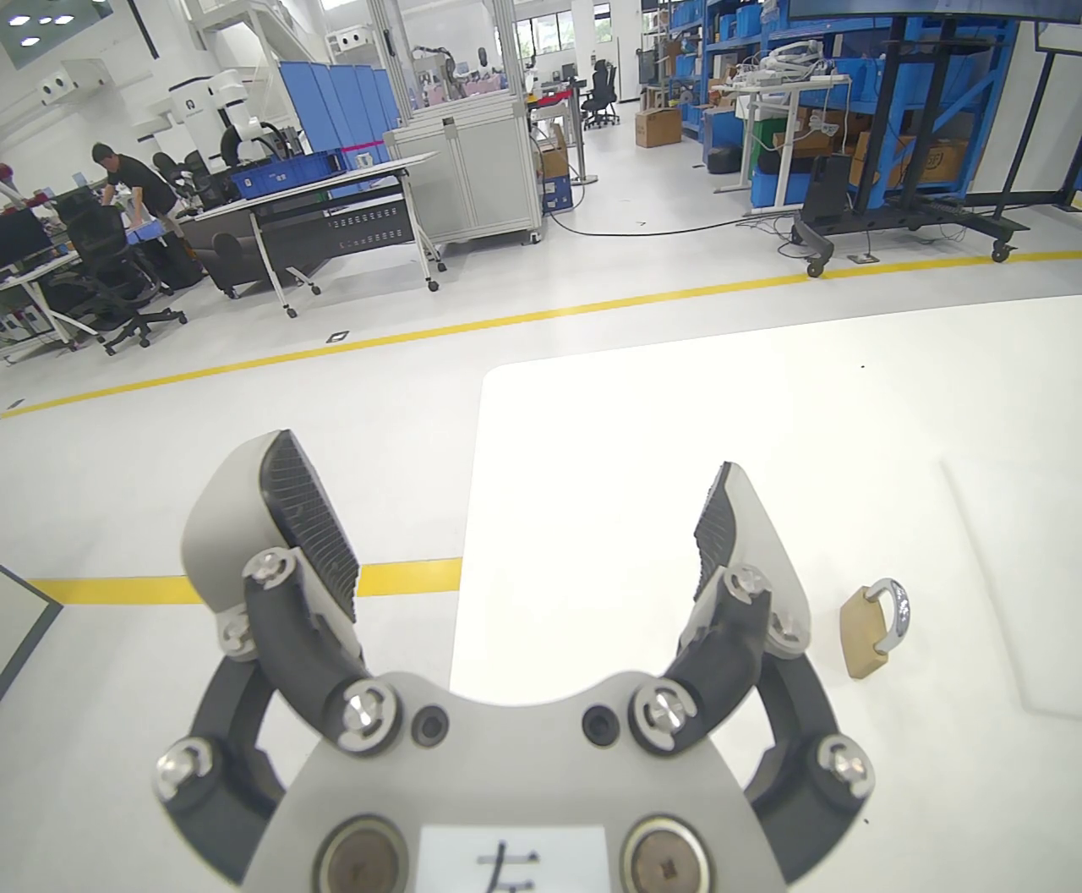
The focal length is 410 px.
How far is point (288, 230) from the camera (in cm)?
255.6
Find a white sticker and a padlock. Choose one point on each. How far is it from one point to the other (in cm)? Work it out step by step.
White sticker: pixel (460, 857), depth ≈ 4.8 cm
Padlock: pixel (869, 643), depth ≈ 21.2 cm
Difference in the image plane ≈ 20.7 cm
Depth difference = 21.2 − 4.8 = 16.4 cm
Distance = √(difference in the image plane² + depth difference²) = √(20.7² + 16.4²) = 26.4 cm
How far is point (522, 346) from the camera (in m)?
1.937
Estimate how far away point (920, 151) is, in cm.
179.1
